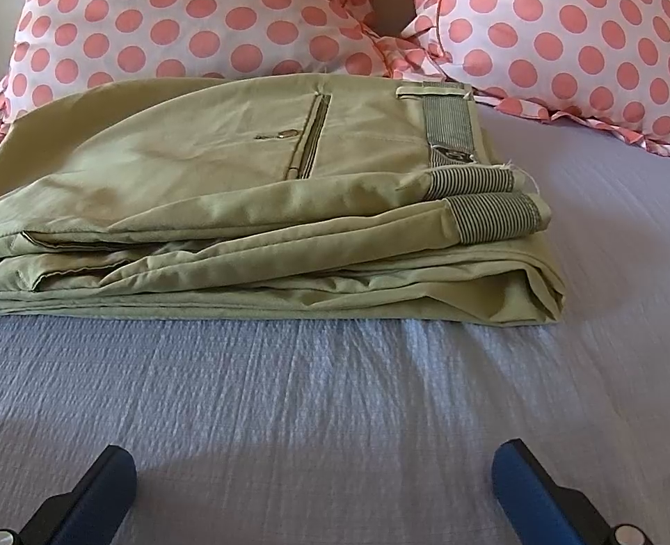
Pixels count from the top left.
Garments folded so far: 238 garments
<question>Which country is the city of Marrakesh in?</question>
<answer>Marrakesh is in Morocco.</answer>
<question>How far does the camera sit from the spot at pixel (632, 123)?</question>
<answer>357 mm.</answer>
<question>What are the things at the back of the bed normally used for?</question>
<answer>resting your head on</answer>
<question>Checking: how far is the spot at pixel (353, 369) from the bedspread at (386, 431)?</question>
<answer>25 mm.</answer>
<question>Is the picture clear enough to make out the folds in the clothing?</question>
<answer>Yes, the folds in the clothing are clear enough to make out.</answer>
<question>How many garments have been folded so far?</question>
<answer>So far, 238 garments have been folded.</answer>
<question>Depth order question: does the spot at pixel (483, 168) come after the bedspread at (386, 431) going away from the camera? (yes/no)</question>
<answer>Yes.</answer>
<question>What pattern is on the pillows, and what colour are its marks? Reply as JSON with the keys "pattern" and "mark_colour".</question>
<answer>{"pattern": "polka dots", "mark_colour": "coral pink"}</answer>
